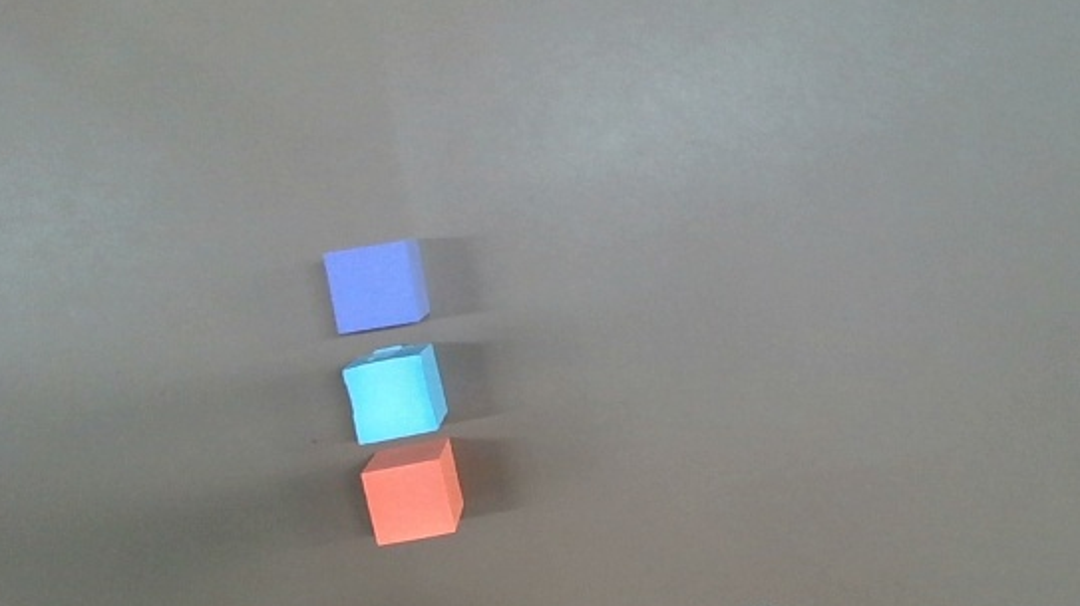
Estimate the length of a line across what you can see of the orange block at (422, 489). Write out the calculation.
True size ≈ 6.9 cm
Edges: (368, 500), (458, 483)
Apparent size = √((458 − 368)² + (500 − 483)²) = 92 px
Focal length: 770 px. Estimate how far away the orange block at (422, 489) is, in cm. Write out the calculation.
Distance from the camera = focal length × true size / apparent size = 770 × 6.9 / 92 = 57.8 cm
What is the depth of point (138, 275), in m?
0.614
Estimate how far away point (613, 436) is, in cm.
64.5
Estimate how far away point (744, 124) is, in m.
0.602
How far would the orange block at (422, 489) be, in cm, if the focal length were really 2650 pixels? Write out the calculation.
Distance from the camera = focal length × true size / apparent size = 2650 × 6.9 / 92 = 198.8 cm
